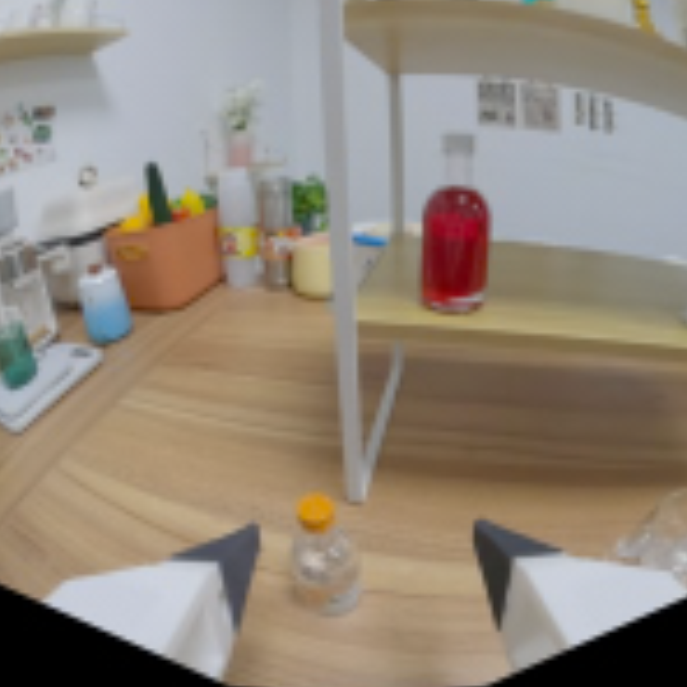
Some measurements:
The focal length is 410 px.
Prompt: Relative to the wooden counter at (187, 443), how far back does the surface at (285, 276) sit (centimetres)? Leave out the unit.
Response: 33.6

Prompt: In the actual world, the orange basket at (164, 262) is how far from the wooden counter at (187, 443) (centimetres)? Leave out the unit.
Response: 35.9

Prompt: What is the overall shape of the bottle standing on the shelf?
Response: It has a roughly cylindrical body with rounded shoulders and a narrow neck.

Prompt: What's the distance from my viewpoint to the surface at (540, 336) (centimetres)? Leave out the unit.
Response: 19.8

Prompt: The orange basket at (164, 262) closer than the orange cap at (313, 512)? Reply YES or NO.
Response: NO.

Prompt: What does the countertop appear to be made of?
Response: The countertop appears to be made of wood or a wood-effect material.

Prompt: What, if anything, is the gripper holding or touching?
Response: The gripper is open and does not appear to be holding anything.

